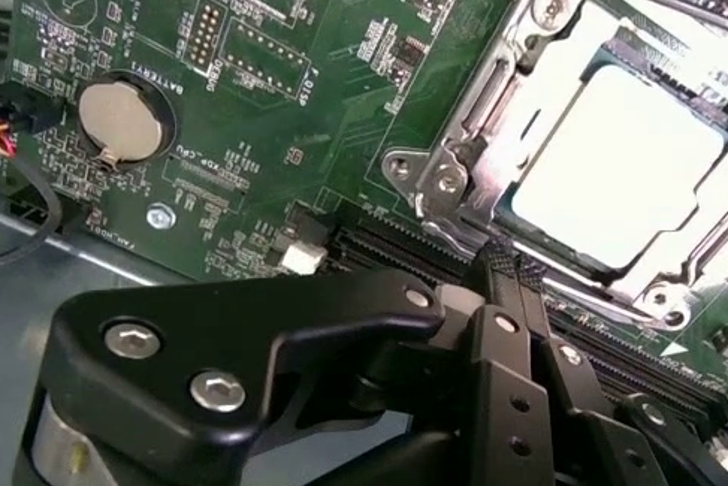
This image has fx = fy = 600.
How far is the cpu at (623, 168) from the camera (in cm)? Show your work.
Physical span ≈ 4.3 cm
Edge pixels: (571, 247), (672, 97)
Span in pixels = √((672 - 571)² + (247 - 97)²) = 181 px
Depth = focal length · physical span / span in pixels = 600 · 4.3 / 181 = 14.3 cm
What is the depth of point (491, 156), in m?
0.147
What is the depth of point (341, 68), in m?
0.143
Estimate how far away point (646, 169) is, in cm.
14.7
